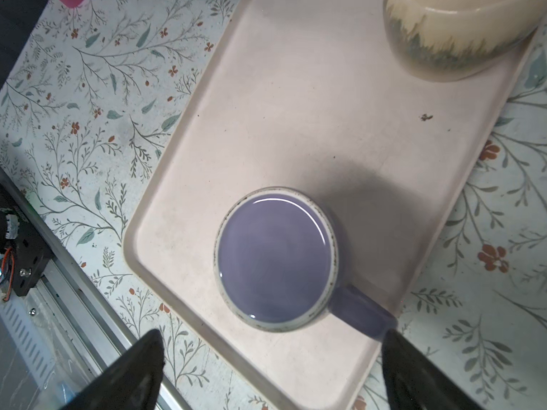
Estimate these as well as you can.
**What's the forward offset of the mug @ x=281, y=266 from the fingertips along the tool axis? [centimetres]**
3.9 cm

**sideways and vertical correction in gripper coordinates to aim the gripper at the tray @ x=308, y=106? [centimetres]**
3.0 cm to the right and 6.4 cm up

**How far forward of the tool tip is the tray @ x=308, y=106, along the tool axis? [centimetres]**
18.5 cm

